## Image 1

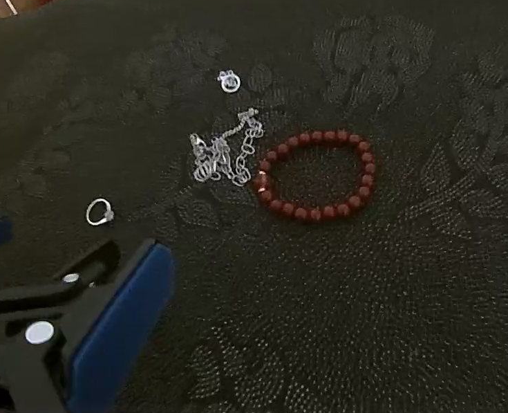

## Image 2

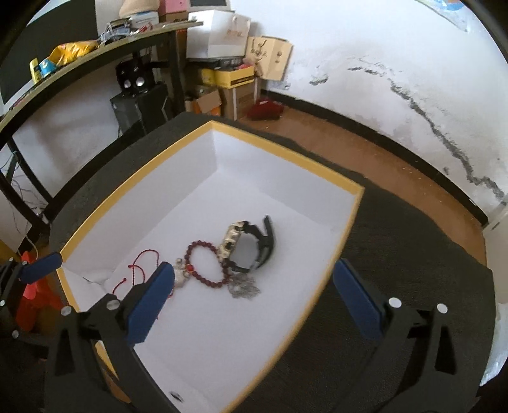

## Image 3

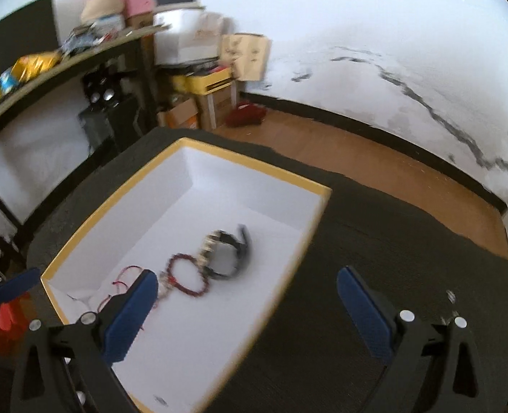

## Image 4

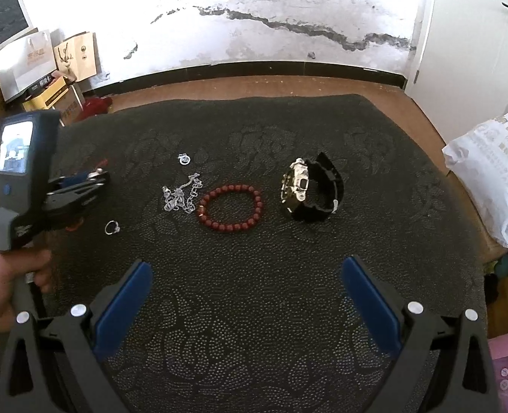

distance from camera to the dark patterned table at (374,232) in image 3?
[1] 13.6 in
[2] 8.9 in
[1]

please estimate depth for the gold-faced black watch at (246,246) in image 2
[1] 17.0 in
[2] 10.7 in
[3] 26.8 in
[2]

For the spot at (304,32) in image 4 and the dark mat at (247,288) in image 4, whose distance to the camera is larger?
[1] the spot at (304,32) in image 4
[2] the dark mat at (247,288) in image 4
[1]

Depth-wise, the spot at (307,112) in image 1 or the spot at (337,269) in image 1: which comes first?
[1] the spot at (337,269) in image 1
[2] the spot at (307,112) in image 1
[1]

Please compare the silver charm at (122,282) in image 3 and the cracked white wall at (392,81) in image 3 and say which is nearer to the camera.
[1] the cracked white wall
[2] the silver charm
[2]

